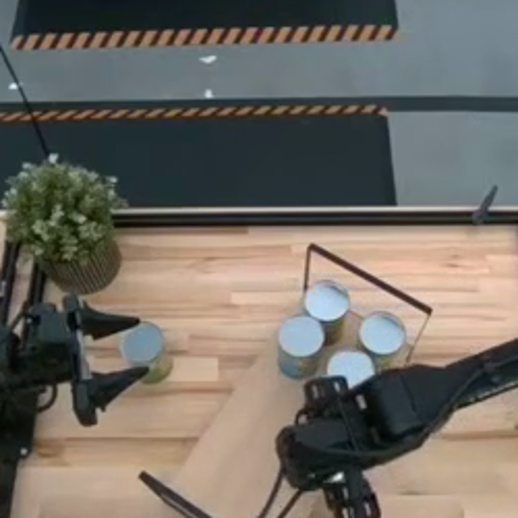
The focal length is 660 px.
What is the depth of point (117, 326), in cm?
90.8
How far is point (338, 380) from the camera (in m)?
0.825
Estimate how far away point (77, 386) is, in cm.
80.9
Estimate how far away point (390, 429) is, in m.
0.634
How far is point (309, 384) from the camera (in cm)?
81.6
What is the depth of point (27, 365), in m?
0.828
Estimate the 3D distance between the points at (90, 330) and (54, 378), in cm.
9.3
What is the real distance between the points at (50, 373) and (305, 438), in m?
0.370
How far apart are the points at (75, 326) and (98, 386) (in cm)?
11.8
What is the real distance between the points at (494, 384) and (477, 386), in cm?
1.6
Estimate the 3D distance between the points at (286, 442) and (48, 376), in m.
0.345
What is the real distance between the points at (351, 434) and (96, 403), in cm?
34.4
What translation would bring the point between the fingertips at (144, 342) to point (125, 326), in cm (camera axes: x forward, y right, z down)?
2.5, -3.1, -2.2
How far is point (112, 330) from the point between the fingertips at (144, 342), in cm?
5.9
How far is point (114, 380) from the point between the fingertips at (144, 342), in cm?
7.2
